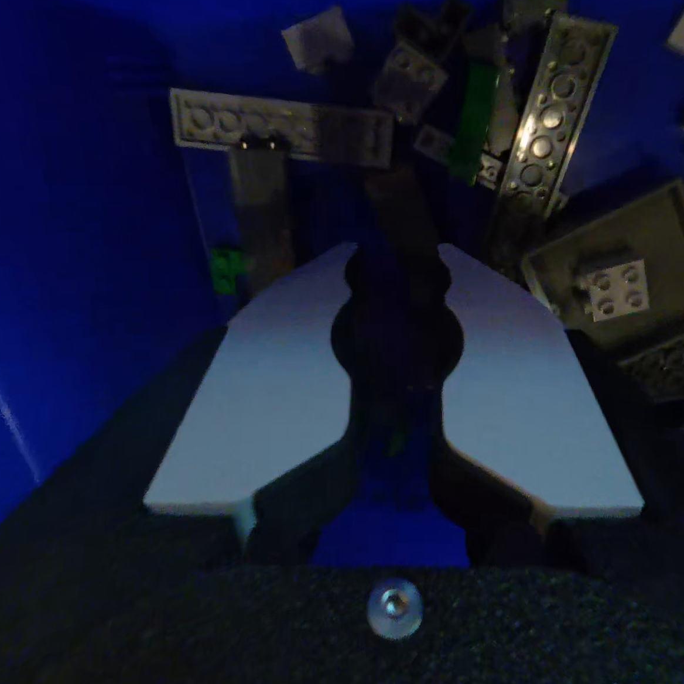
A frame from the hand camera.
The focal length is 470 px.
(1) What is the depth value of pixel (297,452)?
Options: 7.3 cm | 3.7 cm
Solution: 7.3 cm
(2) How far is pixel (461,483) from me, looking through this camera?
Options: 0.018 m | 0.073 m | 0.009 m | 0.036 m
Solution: 0.073 m
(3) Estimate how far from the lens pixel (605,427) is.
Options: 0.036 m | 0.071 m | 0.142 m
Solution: 0.071 m
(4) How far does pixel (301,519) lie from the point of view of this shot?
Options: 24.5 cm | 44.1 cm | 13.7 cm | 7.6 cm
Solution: 7.6 cm
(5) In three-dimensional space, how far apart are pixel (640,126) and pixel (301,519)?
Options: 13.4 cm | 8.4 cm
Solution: 13.4 cm
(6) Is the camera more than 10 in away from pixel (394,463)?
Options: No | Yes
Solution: No
